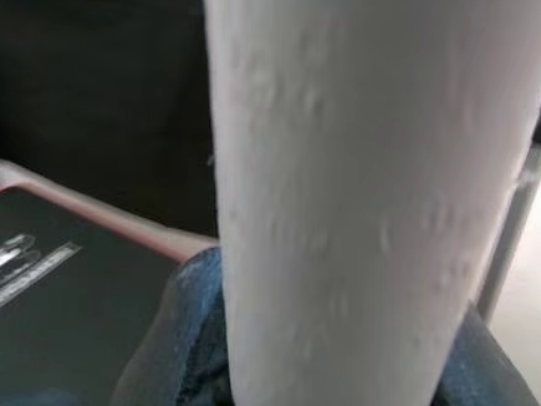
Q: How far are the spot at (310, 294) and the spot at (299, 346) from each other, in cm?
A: About 0.8cm.
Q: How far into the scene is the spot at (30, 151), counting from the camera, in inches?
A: About 34.8in.
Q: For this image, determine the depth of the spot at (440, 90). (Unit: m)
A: About 0.050m.
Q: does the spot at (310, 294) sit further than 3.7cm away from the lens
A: Yep.
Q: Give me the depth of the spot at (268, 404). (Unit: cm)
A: About 6.7cm.
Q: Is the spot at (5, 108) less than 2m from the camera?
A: Yep.
